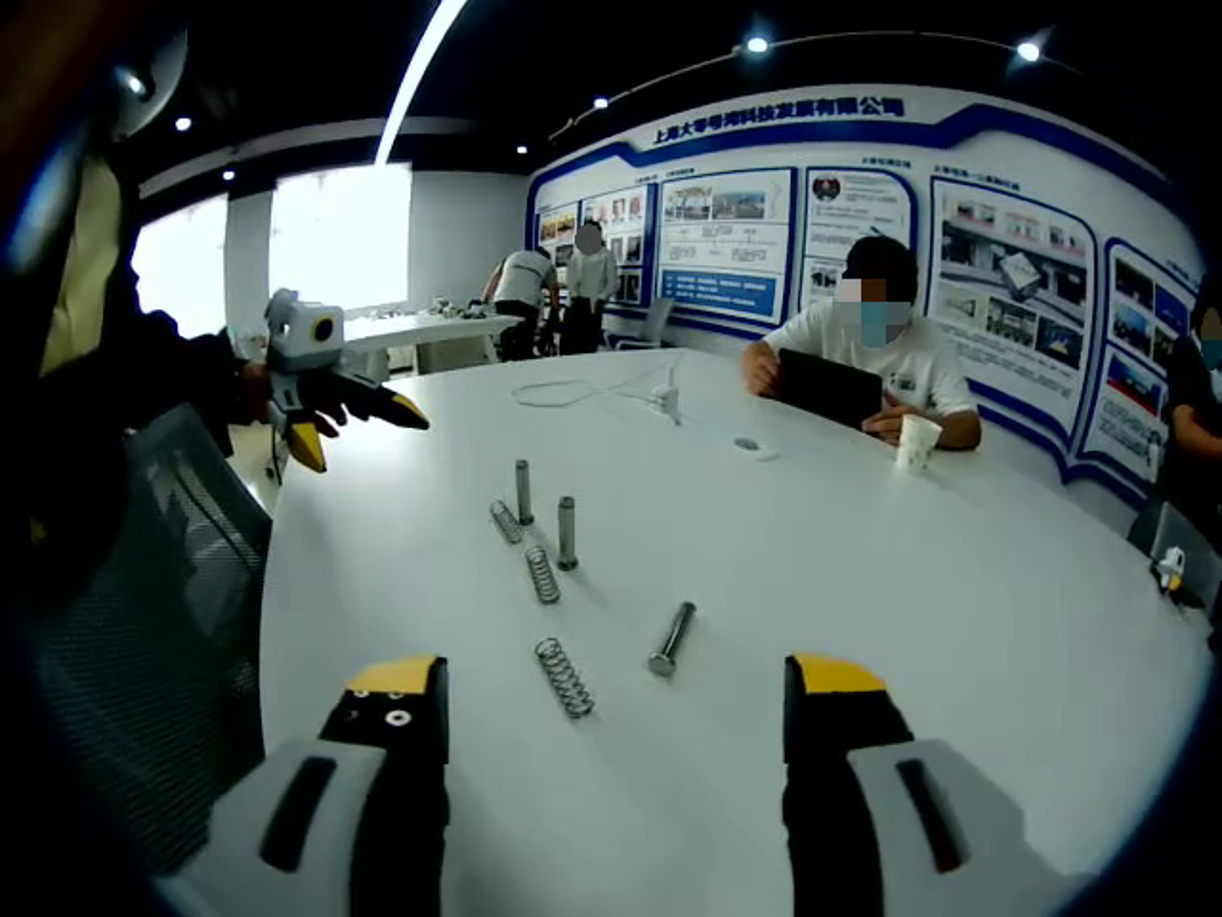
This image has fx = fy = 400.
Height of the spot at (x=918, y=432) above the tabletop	0.067m
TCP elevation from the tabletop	0.093m
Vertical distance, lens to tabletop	0.204m
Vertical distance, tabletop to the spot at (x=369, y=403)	0.103m
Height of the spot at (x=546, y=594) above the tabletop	0.000m
